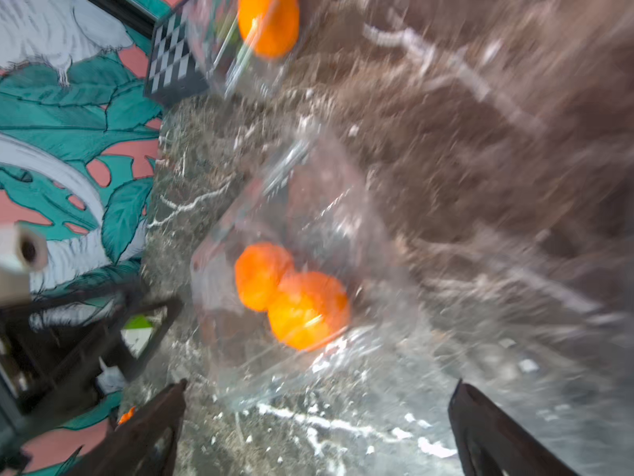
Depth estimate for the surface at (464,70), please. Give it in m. 0.180 m.
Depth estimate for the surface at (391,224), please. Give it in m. 0.198 m.
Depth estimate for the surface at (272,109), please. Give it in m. 0.308 m.
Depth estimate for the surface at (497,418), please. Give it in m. 0.074 m.
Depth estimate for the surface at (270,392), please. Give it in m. 0.254 m.
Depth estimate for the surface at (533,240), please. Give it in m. 0.144 m.
